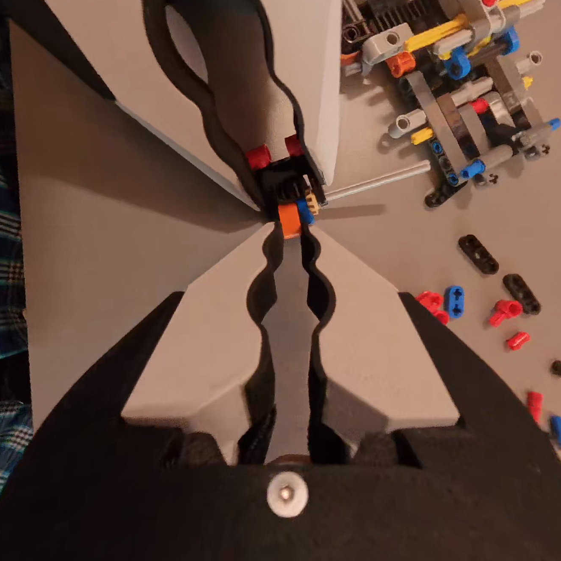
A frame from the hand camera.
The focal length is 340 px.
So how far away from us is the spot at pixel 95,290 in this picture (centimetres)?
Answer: Its depth is about 14.8 cm.
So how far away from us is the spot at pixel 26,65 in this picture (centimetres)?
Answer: Its depth is about 14.1 cm.
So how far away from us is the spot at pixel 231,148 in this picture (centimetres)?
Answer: Its depth is about 12.2 cm.
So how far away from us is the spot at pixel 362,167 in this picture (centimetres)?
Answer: Its depth is about 15.7 cm.
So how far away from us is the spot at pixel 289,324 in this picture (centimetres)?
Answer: Its depth is about 15.7 cm.
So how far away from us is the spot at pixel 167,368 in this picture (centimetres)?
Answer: Its depth is about 7.5 cm.
